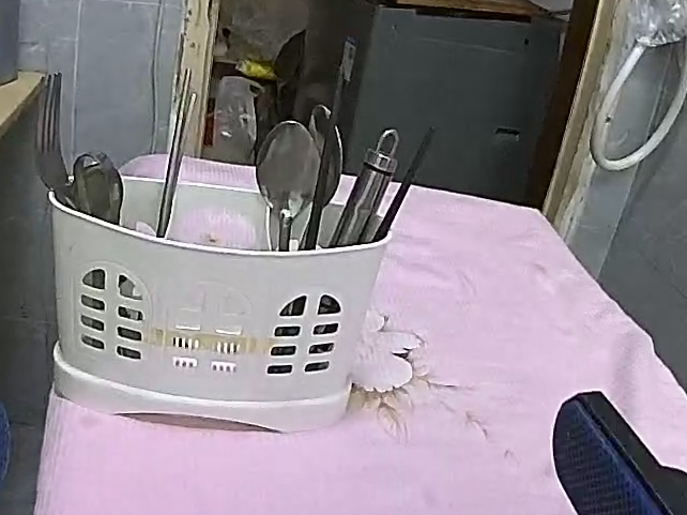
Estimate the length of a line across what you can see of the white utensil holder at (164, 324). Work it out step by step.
True size: about 17.2 cm
Opposite edges: (56, 276), (354, 349)
Size in pixels = sqrt((354 - 56)^2 + (349 - 276)^2) = 307 px
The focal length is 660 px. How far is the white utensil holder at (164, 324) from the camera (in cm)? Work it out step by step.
Depth = focal length * true size / size in pixels = 660 * 17.2 / 307 = 37.0 cm
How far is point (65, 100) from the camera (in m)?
0.972
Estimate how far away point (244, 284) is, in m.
0.331
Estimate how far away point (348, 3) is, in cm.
147.6
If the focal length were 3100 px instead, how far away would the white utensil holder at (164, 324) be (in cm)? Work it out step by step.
Depth = focal length * true size / size in pixels = 3100 * 17.2 / 307 = 173.7 cm
